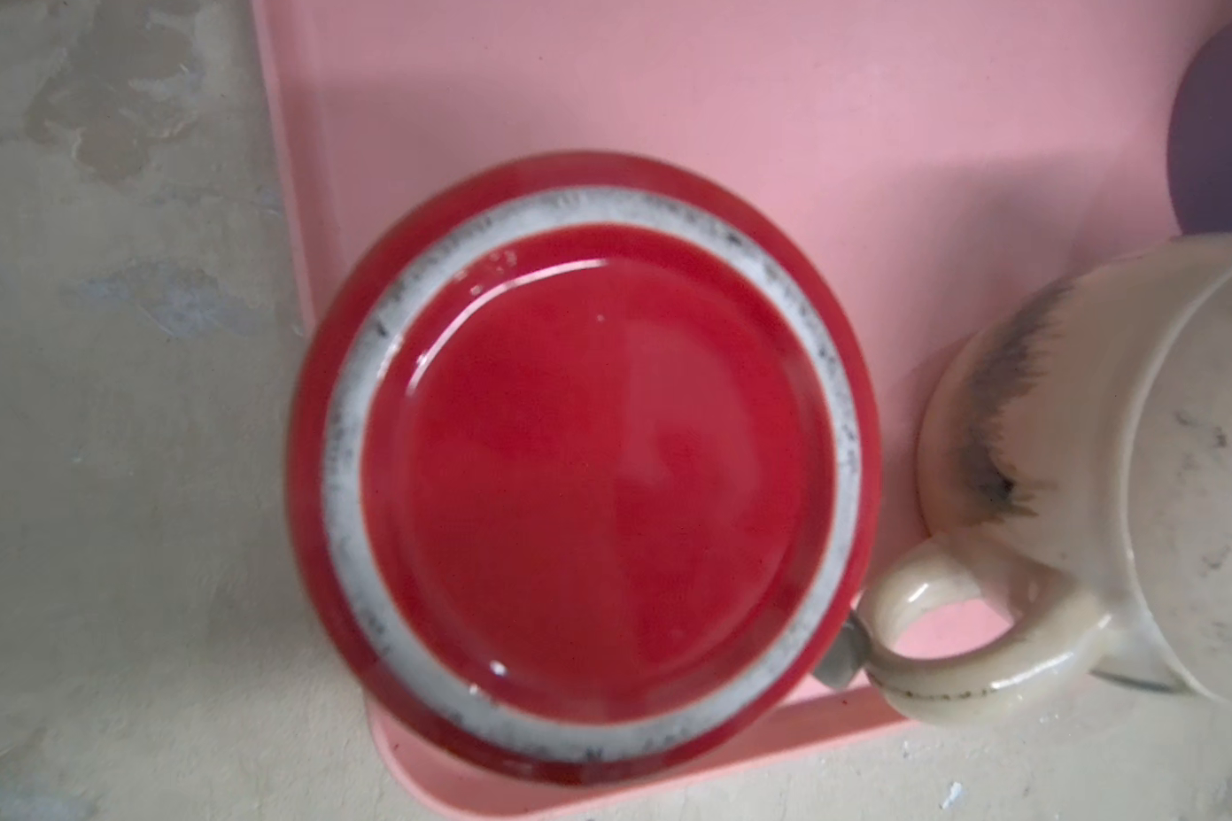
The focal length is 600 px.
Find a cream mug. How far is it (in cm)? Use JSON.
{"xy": [1229, 462], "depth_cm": 10.3}
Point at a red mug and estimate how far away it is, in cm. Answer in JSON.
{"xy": [586, 425], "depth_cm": 7.8}
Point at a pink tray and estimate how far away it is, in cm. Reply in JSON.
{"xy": [928, 100], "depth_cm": 17.5}
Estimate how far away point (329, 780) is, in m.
0.157
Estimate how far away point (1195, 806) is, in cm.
21.7
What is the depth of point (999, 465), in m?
0.135
